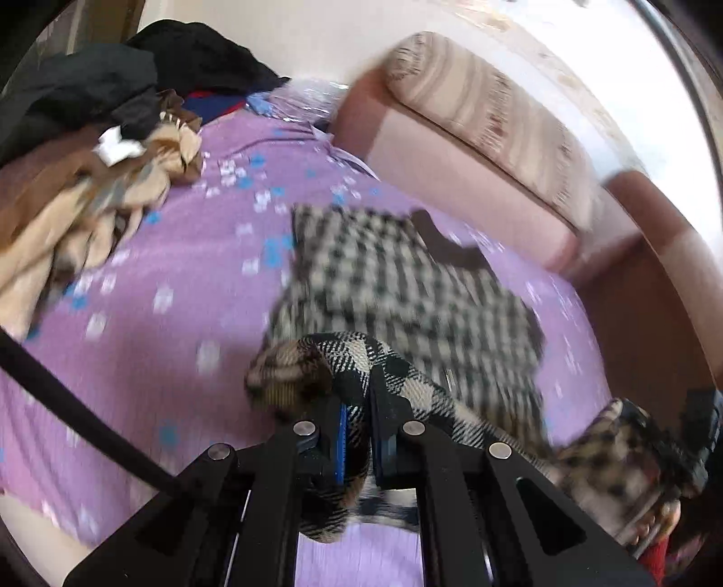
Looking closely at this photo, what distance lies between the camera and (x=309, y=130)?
0.507 metres

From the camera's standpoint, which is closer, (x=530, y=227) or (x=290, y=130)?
(x=290, y=130)

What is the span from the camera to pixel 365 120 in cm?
52.2

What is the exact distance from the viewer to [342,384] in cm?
11.2

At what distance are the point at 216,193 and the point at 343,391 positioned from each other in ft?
1.195

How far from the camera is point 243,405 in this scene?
21.6cm

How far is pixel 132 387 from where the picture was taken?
17.3 centimetres

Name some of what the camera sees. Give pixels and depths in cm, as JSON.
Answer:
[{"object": "striped cushion", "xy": [488, 118], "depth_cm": 48.6}, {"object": "black-and-beige checked garment", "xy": [406, 289], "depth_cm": 33.0}, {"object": "purple bedsheet", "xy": [149, 342], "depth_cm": 20.3}, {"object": "dark brown collar", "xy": [447, 244], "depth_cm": 47.7}]

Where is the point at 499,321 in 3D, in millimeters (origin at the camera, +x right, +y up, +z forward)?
(208, -28, 377)

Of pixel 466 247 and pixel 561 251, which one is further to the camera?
pixel 561 251

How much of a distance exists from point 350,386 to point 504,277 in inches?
21.82

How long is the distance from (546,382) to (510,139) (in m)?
0.547

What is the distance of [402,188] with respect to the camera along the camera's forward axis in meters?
0.615

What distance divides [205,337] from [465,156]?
627 mm

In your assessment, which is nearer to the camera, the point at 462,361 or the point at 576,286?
the point at 462,361

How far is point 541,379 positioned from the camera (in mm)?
420

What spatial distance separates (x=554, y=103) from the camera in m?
0.572

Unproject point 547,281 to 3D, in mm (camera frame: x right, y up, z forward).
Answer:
(537, 59, 666)
